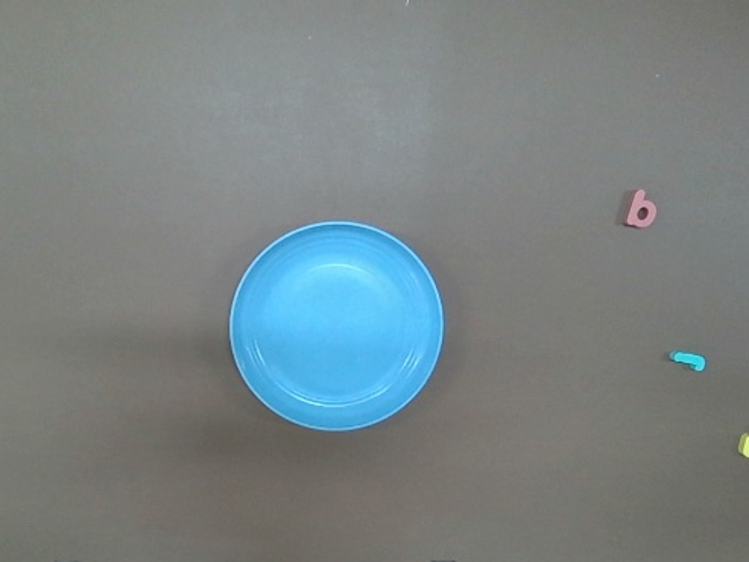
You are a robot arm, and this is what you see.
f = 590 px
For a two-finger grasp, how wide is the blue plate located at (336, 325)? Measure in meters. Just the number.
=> 0.198
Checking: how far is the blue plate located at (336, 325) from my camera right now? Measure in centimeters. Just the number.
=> 56.3
